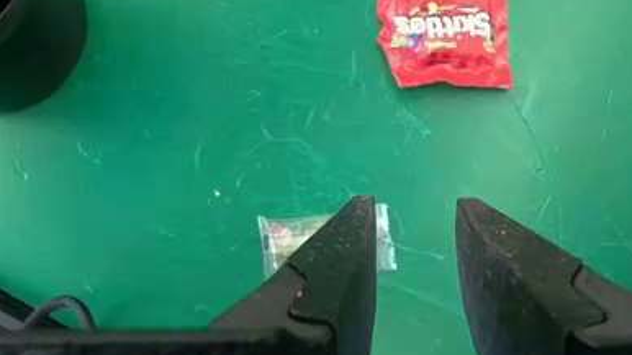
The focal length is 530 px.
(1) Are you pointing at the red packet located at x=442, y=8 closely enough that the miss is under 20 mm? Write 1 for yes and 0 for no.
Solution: 0
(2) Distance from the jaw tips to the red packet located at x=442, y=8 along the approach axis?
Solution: around 8.9 in
